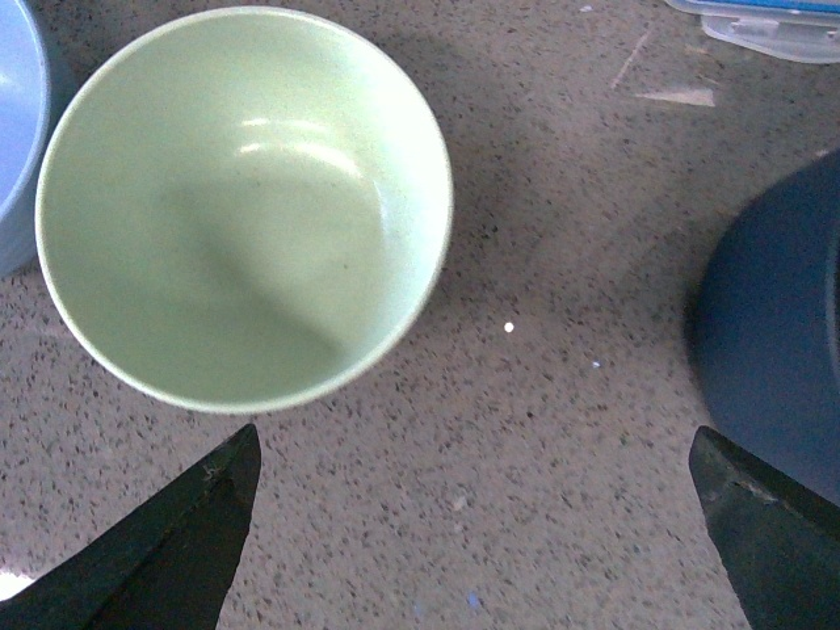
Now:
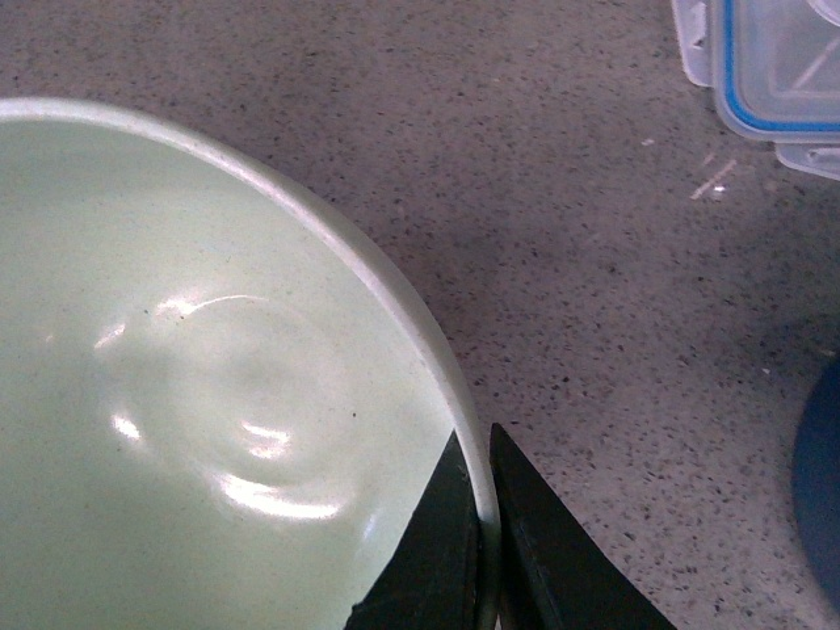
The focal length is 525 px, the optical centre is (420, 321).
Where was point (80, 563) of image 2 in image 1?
out of view
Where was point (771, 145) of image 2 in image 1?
[698, 17]
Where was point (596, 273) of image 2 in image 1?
[530, 130]
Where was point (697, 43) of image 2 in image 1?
out of view
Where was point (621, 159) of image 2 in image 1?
[559, 23]
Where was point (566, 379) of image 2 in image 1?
[495, 229]
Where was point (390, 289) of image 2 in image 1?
moved
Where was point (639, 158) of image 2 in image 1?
[576, 23]
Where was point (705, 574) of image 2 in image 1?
[615, 412]
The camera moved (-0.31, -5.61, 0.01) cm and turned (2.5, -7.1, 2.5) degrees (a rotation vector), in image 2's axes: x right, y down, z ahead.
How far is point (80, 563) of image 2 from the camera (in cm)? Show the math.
Same point in image 1: out of view, so can't triangulate
Estimated depth: about 13.7 cm
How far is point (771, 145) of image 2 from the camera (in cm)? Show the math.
Same point in image 1: (698, 17)
Lens distortion: small
Without the rotation = (698, 17) rotated by (-2.5, 7.1, -2.5) degrees = (765, 12)
Disparity in y = 12 - 145 = -133 px
Pixels from centre = 12 - 321 = -309 px
Depth = (focal length * move down - pixels from centre * move ahead) / disparity = (525 * (-5.61) - (-309) * 0.01) / (-133) = (-2945.25 - (-3.09)) / (-133) = -2942.16 / (-133) = 22.1 cm
